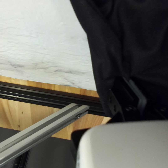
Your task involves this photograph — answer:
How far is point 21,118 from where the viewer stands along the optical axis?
12.83 inches

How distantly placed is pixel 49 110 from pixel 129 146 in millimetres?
245

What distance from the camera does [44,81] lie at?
23.7cm

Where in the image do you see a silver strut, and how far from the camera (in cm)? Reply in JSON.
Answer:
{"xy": [29, 140], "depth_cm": 19.8}

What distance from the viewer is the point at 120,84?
0.148 meters

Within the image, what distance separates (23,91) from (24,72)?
3.9cm

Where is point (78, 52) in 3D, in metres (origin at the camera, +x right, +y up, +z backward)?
(-0.007, 0.038, -0.199)

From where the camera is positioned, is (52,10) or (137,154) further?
(52,10)

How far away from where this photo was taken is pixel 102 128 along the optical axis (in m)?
0.080

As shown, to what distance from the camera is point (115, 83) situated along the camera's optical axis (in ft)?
0.529

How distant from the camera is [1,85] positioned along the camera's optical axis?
252mm

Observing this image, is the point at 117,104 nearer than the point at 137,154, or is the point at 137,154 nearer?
the point at 137,154

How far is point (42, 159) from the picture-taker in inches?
25.77

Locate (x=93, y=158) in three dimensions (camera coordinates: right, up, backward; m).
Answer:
(0.004, -0.030, -0.067)

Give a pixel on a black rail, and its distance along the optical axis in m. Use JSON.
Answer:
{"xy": [18, 92], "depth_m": 0.246}

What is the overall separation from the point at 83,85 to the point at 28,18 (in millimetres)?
116

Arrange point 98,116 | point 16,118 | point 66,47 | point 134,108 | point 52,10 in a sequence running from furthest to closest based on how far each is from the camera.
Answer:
point 16,118 → point 98,116 → point 66,47 → point 52,10 → point 134,108

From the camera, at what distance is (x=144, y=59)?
0.167 meters

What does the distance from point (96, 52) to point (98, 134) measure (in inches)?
4.24
